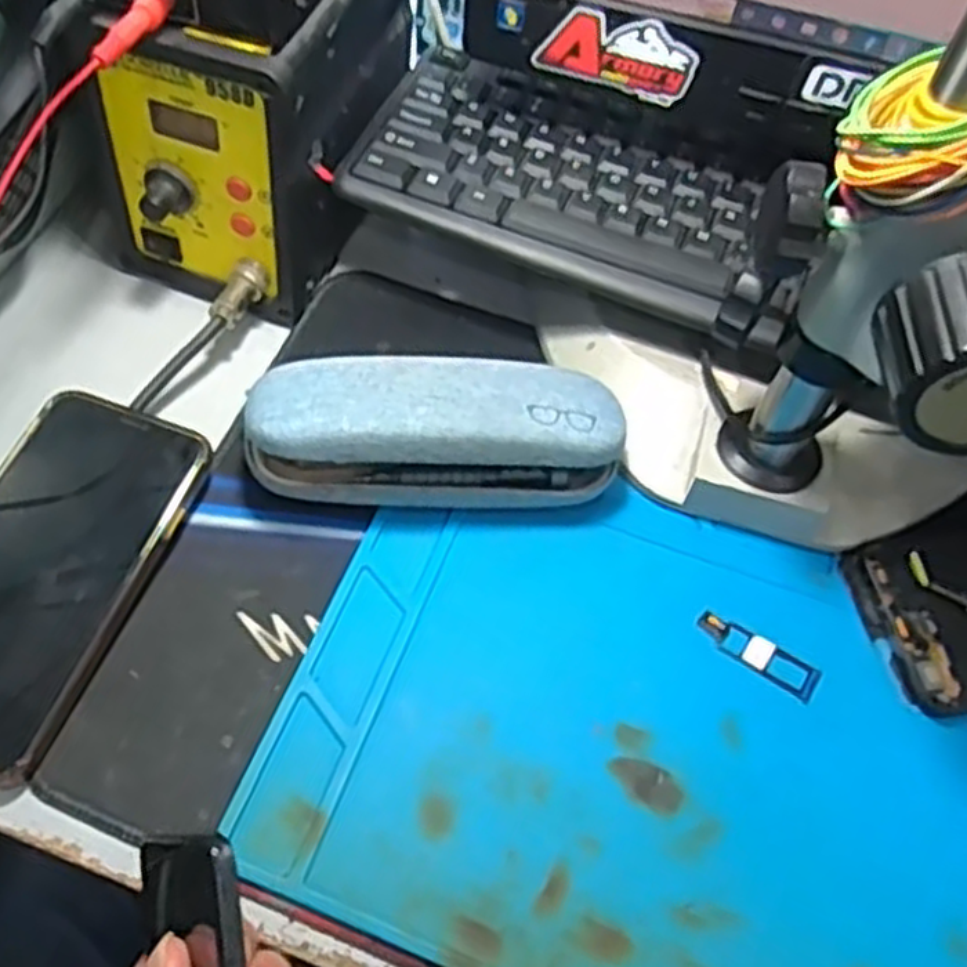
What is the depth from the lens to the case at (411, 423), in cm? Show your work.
Edges: (244, 430), (627, 430)
Real size across the line of sight ≈ 16.6 cm
Size in the image = 627 - 244 = 383 px
Focal length ≈ 970 px
Distance from the camera = focal length × real size / size in the image = 970 × 16.6 / 383 = 42.0 cm
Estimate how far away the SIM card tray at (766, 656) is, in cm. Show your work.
Edges: (699, 616), (814, 687)
Real size across the line of sight ≈ 5.5 cm
Size in the image = √((814 - 699)² + (687 - 616)²) = 135 px
Distance from the camera = focal length × real size / size in the image = 970 × 5.5 / 135 = 39.5 cm
